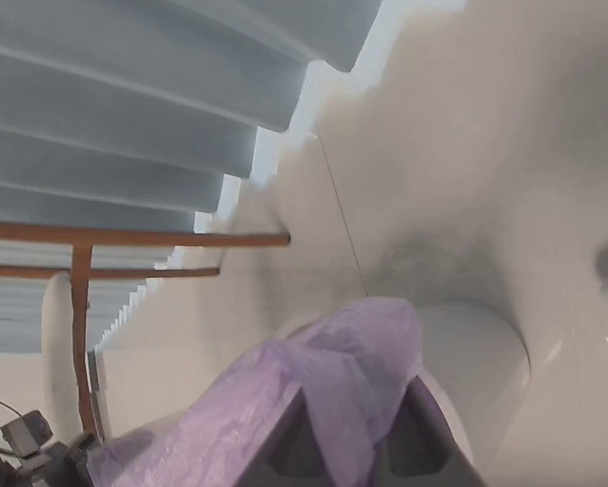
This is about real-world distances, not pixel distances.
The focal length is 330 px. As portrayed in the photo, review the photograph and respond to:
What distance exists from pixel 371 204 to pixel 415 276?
0.14 meters

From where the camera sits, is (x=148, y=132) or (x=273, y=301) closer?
(x=148, y=132)

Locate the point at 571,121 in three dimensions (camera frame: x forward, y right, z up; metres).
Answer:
(0.292, 0.316, 0.136)

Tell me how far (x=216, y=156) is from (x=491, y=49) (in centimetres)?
59.4

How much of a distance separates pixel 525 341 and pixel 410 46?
49.0 cm

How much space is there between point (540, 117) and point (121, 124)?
0.71m

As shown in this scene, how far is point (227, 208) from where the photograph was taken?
3.039 ft

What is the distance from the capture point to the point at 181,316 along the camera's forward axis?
1.20 meters

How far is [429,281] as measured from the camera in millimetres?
456

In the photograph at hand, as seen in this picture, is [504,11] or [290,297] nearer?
[504,11]

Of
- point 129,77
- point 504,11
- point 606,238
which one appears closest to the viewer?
point 606,238

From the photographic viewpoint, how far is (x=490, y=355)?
28.6cm

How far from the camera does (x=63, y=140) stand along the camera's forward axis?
1.768 feet

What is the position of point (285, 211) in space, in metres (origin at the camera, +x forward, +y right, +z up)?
(0.720, -0.041, 0.069)

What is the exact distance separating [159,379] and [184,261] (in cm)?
68.1

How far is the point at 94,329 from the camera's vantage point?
7.913 ft

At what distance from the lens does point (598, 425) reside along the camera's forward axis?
0.886 feet

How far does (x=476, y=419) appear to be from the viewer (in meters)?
0.22

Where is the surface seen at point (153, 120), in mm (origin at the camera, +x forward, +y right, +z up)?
(621, -313, 236)

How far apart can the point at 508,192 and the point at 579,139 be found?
0.362 ft

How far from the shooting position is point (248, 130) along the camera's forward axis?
74.8cm

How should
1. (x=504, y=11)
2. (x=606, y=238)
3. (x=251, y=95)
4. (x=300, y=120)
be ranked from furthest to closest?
1. (x=300, y=120)
2. (x=251, y=95)
3. (x=504, y=11)
4. (x=606, y=238)

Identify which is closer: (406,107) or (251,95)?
(406,107)
